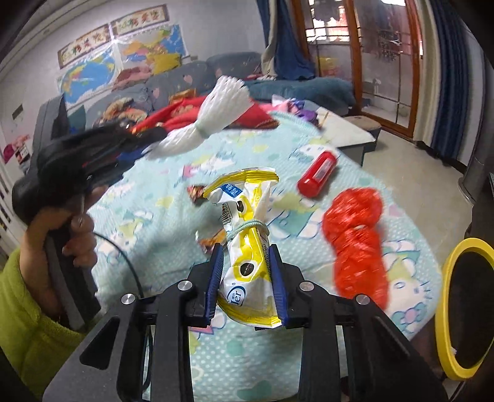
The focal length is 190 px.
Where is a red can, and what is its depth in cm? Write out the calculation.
Location: (317, 173)
Endpoints: (309, 166), (327, 180)
Size in pixels = sqrt((327 - 309)^2 + (180 - 166)^2) = 23 px
Actual size: about 3.3 cm
Depth = focal length * actual size / size in pixels = 190 * 3.3 / 23 = 27.3 cm
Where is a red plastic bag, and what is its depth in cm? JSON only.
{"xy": [355, 237], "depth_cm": 15.6}
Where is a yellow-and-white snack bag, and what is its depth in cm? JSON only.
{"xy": [247, 247], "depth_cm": 10.7}
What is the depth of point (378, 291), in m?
0.108
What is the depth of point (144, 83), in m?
1.899
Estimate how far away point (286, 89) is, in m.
1.492
